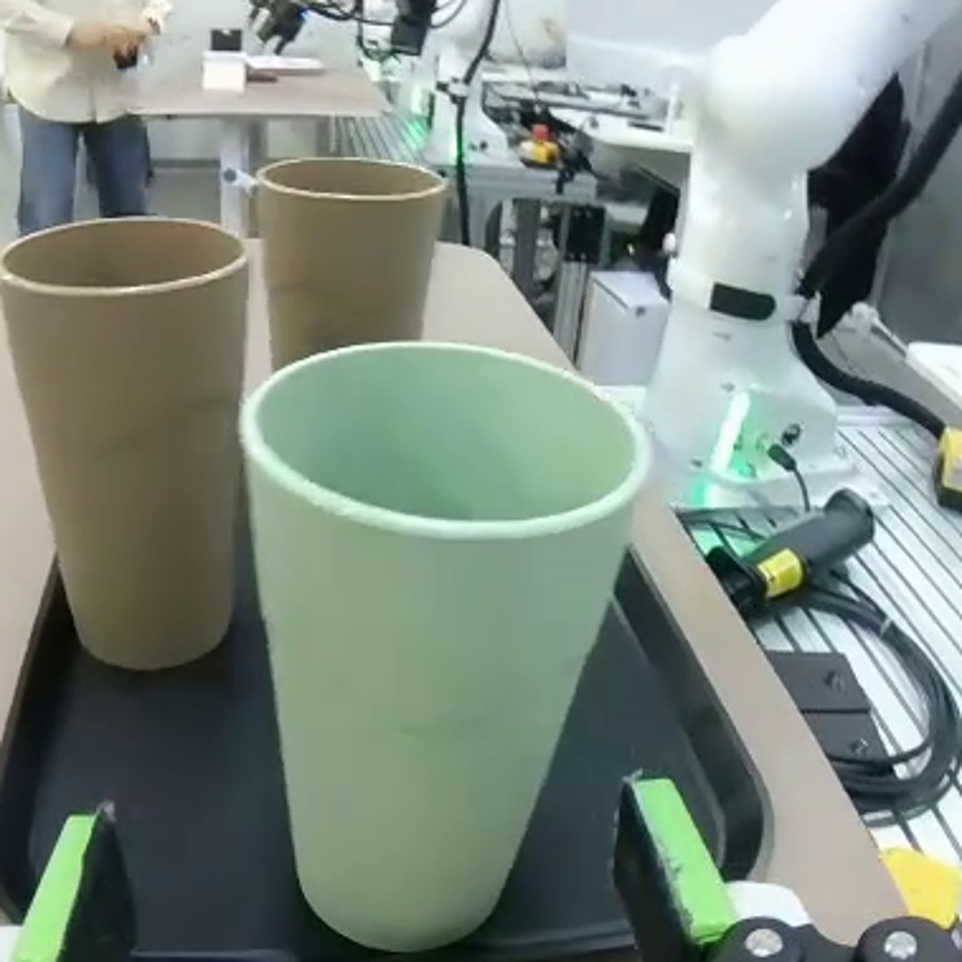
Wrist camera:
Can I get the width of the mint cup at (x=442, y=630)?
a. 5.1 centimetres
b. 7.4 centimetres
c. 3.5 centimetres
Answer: b.
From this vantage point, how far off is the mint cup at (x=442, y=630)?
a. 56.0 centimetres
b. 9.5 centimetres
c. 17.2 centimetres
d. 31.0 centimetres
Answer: c.
